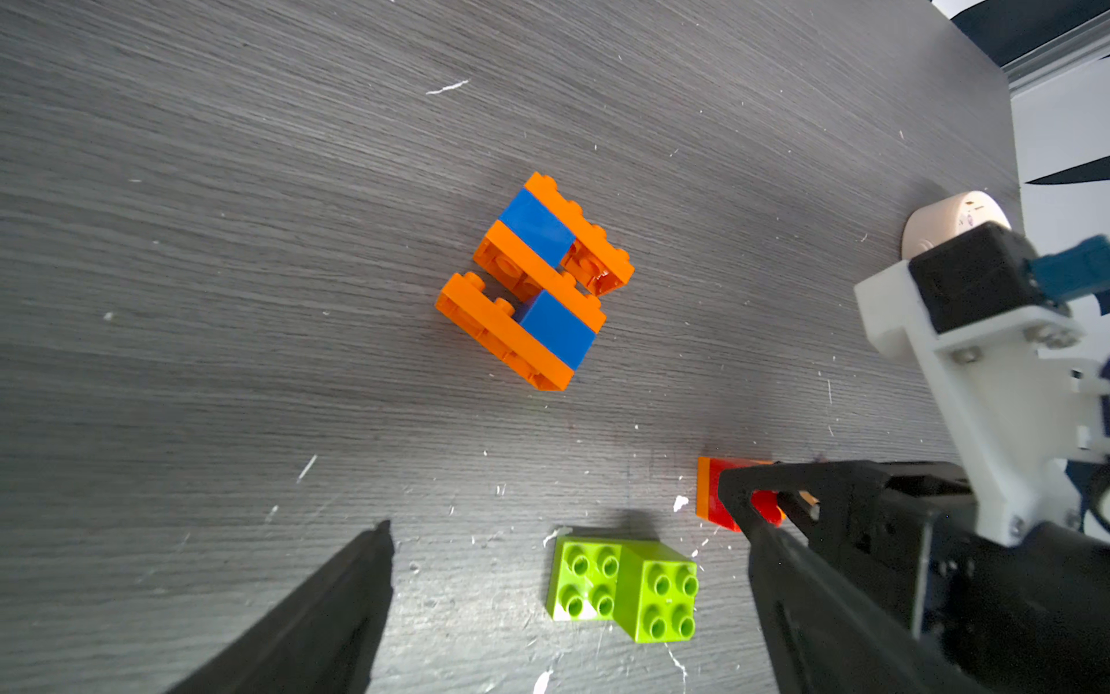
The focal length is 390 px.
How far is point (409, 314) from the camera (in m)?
0.173
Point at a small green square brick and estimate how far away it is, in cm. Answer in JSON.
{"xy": [587, 560], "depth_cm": 18.0}
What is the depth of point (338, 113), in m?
0.171
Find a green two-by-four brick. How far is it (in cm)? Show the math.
Position in the image: (630, 582)
Opposite edges: (551, 583), (695, 596)
Size in pixels = sqrt((695 - 551)^2 + (596 - 583)^2) = 145 px
Real size: about 6.6 cm
Distance = focal length * real size / size in pixels = 390 * 6.6 / 145 = 17.8 cm
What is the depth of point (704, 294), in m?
0.248
